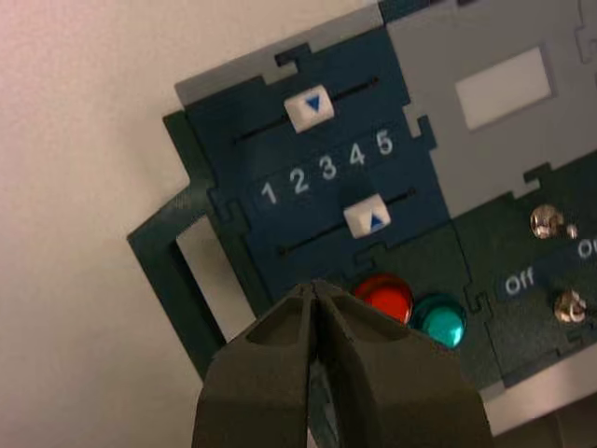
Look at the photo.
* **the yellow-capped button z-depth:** Not in view
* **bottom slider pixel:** (x=366, y=216)
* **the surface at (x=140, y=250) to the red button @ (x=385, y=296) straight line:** 4.6 inches
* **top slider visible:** Yes
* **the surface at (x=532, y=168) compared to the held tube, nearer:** Not found
